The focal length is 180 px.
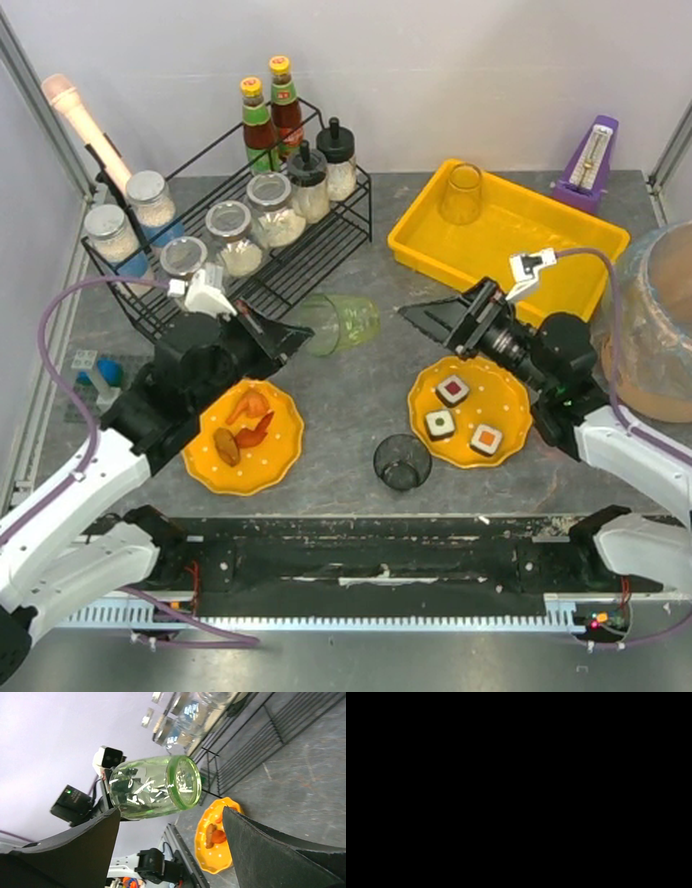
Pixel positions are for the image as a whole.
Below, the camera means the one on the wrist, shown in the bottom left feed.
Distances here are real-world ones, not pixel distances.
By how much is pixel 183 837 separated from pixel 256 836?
1.967ft

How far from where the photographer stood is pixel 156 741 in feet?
1.381

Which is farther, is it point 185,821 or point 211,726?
point 185,821

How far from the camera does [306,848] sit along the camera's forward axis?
0.061 m

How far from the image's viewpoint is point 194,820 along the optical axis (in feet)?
2.096

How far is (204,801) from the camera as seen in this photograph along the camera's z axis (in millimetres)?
619

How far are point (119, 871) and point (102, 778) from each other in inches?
12.95

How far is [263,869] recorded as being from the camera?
0.082m

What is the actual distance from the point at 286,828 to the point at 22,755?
2.855ft

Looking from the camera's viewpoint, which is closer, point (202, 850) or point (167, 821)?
point (202, 850)

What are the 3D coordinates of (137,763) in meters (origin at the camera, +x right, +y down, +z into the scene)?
(-0.043, -0.033, 0.213)

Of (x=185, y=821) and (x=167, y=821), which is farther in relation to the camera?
(x=167, y=821)

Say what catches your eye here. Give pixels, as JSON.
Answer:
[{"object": "glass", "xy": [155, 788]}]

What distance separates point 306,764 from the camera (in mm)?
320

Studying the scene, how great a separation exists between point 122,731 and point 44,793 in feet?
1.334

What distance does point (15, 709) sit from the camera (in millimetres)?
626

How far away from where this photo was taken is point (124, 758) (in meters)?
0.380

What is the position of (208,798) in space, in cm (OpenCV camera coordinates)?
(12.3, 2.9, 60.3)
